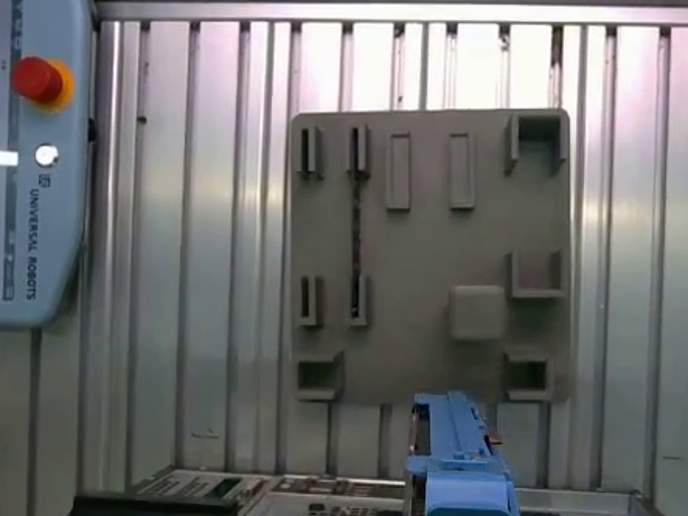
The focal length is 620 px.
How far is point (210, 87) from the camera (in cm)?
47.1
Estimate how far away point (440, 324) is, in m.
0.455
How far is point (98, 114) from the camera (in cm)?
47.5
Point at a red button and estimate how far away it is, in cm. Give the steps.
Pixel: (39, 81)
Edges: (28, 99), (47, 61)
Apparent span = sqrt((47 - 28)**2 + (99 - 61)**2) = 42 px
Physical span ~ 2.9 cm
Depth = focal length * physical span / apparent span = 620 * 2.9 / 42 = 42.8 cm
